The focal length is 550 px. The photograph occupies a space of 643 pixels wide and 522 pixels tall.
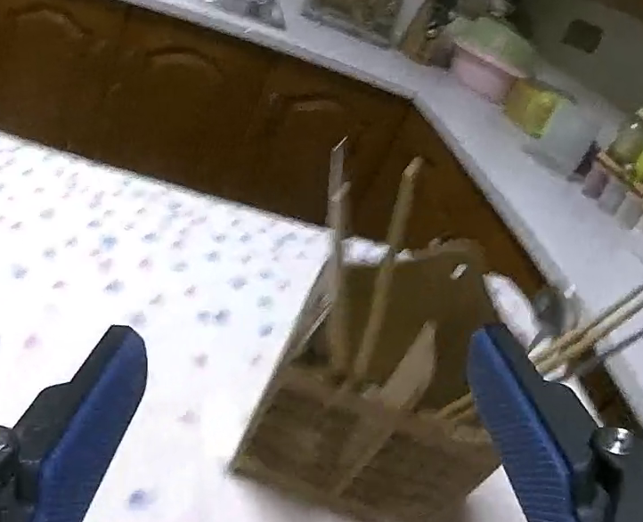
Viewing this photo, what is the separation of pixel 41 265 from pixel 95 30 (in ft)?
2.952

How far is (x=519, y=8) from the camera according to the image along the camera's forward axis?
1.818 metres

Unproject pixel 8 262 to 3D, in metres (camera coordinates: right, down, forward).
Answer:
(-0.249, 0.008, 0.389)

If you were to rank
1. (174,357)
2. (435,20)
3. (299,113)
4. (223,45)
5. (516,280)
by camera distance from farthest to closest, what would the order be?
(435,20) → (299,113) → (223,45) → (516,280) → (174,357)

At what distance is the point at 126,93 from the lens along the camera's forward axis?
3.891 ft

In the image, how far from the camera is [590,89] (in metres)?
1.427

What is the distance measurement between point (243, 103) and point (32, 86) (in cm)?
52.2

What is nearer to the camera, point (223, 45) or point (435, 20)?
point (223, 45)

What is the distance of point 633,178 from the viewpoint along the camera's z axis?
111.3 centimetres

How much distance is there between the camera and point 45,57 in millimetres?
1098

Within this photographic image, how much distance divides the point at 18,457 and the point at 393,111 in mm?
1321

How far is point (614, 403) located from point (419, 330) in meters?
0.397

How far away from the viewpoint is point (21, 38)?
1058 mm

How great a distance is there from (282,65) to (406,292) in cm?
100.9

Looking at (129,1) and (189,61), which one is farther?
(189,61)

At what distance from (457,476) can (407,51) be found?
1.545 metres

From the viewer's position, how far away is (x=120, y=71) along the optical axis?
1.152m

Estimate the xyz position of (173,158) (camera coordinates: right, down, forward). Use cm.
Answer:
(-36.6, -24.9, 130.4)

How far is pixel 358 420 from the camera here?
0.293 metres

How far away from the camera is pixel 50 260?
16.34 inches

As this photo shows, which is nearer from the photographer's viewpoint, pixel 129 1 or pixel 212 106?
pixel 129 1

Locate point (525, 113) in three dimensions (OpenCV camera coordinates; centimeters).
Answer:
(56.0, -38.7, 138.4)

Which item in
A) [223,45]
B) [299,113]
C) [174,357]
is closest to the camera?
[174,357]
